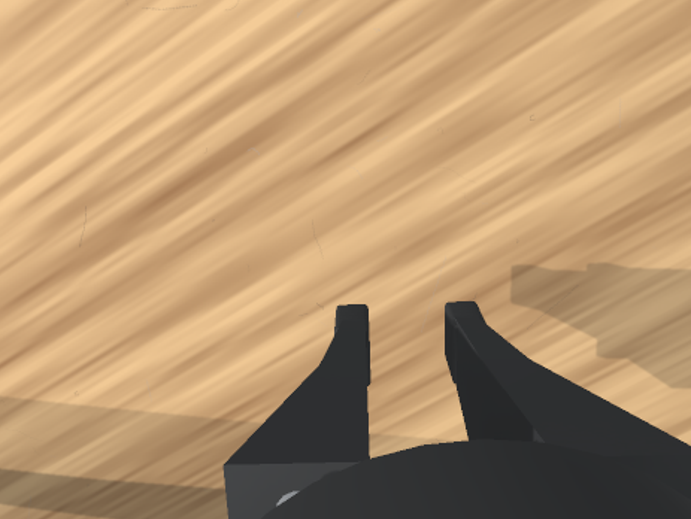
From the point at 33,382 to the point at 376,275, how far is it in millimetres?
139

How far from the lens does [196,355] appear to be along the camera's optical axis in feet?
0.83

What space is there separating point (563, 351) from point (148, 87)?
0.568 feet

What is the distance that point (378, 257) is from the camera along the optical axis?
0.779 ft

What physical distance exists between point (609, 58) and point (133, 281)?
0.585 feet

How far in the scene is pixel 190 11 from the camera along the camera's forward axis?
0.21m

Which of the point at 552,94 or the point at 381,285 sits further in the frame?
the point at 381,285

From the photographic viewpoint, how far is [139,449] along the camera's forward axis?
26.7 cm

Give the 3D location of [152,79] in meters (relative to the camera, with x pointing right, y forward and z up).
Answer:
(-0.063, 0.218, 0.058)

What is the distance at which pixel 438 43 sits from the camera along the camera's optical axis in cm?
21.2

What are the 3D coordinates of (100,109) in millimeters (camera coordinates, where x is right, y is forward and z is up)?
(-81, 222, 50)

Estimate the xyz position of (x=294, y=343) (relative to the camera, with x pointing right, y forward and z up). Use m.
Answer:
(-0.019, 0.250, -0.031)

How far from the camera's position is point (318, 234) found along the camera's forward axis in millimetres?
235

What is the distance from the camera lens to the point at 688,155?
22.2cm

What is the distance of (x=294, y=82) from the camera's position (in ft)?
0.71

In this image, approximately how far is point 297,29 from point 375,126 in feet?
0.13

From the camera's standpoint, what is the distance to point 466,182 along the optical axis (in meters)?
0.23

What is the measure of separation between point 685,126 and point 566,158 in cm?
3.9

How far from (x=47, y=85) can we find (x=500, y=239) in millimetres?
160
